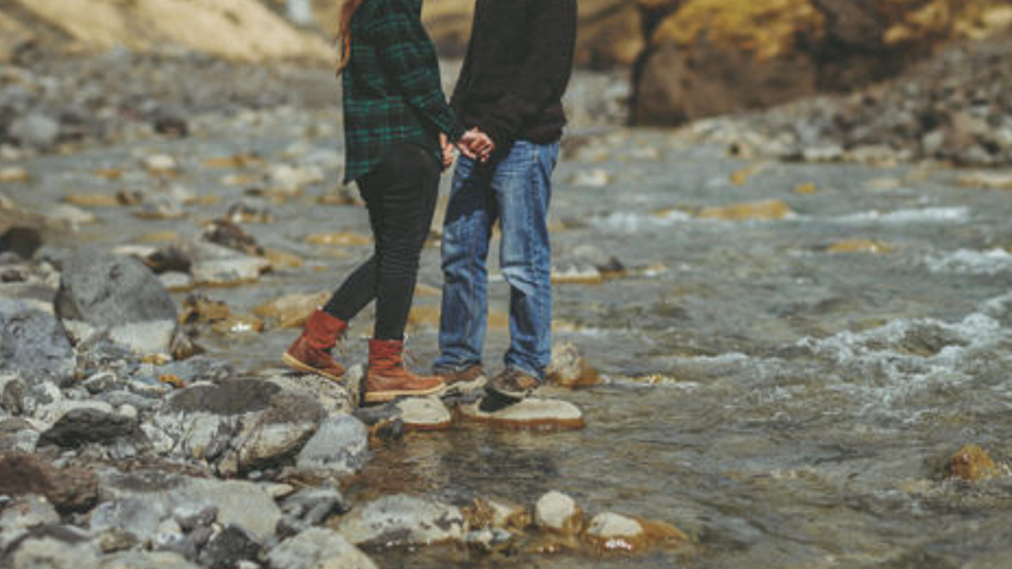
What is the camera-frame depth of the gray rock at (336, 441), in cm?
608.6
